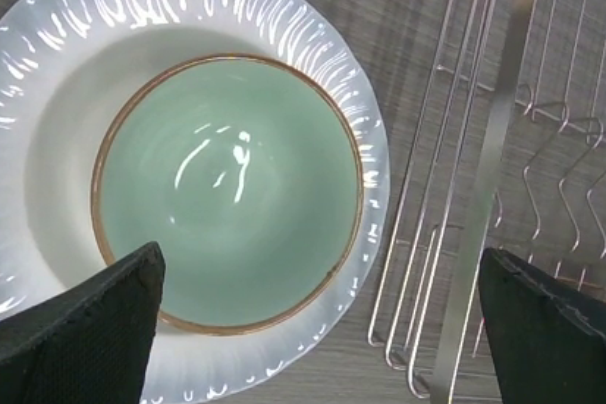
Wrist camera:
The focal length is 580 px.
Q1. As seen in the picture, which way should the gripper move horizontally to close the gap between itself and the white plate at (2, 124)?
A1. Left.

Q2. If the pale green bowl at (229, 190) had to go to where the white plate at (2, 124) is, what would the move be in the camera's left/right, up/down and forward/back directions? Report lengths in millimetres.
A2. Left 80mm, up 27mm and back 59mm.

